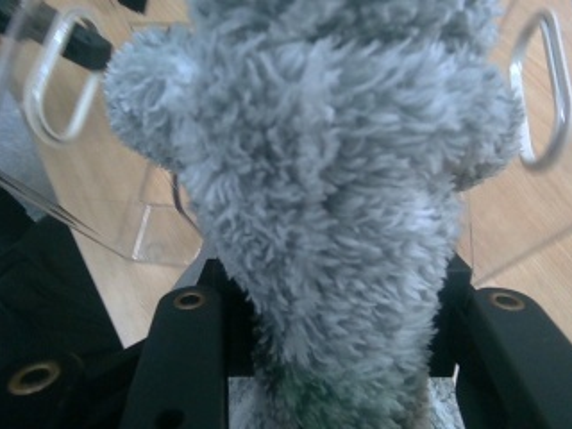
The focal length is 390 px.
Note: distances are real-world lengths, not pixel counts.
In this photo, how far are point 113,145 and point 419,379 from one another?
1.044 feet

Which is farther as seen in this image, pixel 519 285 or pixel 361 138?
pixel 519 285

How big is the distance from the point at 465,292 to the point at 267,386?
0.144ft

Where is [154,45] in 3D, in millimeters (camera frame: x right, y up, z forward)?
(-23, 30, 68)

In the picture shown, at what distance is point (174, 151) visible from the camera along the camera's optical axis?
69 millimetres

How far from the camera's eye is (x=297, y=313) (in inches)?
2.77

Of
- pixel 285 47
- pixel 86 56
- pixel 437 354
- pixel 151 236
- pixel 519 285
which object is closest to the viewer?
pixel 285 47

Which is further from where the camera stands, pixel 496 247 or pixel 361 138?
pixel 496 247

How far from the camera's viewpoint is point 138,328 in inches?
10.51

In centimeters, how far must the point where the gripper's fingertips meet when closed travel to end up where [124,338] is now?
21.0

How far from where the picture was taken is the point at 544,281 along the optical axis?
25.4 centimetres

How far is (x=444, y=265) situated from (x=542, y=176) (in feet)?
0.876

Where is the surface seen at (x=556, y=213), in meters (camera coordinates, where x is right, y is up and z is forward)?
(0.191, 0.001, 0.271)

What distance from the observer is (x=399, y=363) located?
0.237 feet

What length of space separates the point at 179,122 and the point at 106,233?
26.1 cm

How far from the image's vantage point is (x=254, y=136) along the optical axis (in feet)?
0.203

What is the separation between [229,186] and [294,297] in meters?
0.023

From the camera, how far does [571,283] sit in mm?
252

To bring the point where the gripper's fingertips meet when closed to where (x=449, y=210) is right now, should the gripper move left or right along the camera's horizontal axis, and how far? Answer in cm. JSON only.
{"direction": "right", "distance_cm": 1.9}

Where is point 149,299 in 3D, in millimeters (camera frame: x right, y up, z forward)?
(-96, -60, 274)

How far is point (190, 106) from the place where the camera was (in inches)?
2.53

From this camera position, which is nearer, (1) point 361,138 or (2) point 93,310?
(1) point 361,138

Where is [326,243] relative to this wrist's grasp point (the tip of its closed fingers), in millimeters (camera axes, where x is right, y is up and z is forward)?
(-3, 1, -47)

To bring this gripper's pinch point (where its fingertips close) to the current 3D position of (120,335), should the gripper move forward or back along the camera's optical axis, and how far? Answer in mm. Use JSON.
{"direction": "forward", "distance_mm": 154}

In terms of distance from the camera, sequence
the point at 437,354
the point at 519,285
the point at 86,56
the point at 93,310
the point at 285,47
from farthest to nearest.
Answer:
1. the point at 93,310
2. the point at 519,285
3. the point at 86,56
4. the point at 437,354
5. the point at 285,47

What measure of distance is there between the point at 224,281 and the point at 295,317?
1.7cm

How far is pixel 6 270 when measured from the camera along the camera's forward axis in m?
0.398
